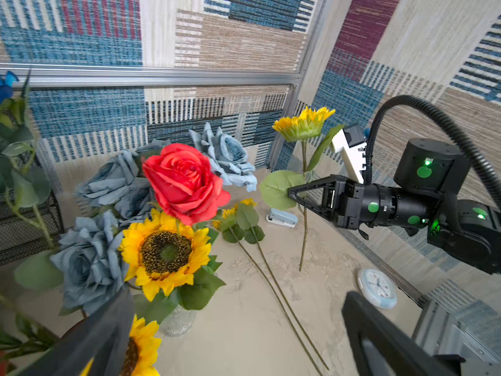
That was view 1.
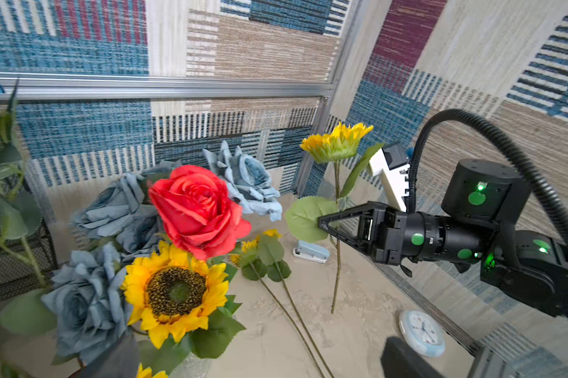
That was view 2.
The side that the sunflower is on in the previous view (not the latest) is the left.
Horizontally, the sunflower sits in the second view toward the left.
